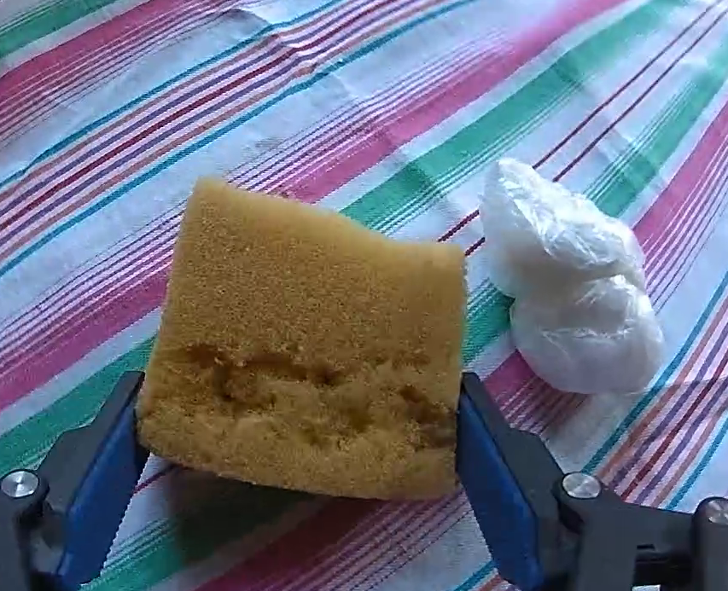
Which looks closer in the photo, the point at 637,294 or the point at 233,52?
the point at 637,294

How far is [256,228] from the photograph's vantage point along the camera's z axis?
4.28 inches

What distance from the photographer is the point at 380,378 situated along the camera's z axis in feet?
0.356

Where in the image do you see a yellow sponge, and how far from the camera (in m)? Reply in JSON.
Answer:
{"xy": [310, 327], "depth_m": 0.107}

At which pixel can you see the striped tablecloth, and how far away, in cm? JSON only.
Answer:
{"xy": [53, 122], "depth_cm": 15.0}

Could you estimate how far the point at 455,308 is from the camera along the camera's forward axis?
0.114 m

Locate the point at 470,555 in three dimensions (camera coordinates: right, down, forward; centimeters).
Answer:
(2.9, 6.7, 12.1)

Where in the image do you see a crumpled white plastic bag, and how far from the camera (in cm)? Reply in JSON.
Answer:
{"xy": [566, 292], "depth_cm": 11.9}

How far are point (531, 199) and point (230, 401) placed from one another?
8.2 centimetres

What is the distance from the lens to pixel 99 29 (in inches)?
6.24

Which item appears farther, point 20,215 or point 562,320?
point 20,215

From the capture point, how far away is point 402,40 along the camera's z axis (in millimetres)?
178

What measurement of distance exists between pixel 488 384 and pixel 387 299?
0.046 m

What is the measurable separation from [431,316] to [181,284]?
53 mm

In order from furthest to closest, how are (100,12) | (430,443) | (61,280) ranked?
(100,12), (61,280), (430,443)

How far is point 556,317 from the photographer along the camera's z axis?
0.120 metres

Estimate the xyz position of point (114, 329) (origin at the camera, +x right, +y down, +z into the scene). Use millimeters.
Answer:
(-68, 11, 133)

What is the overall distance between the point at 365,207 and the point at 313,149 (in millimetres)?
26

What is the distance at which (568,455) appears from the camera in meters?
0.133

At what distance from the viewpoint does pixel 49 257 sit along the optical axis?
136 mm
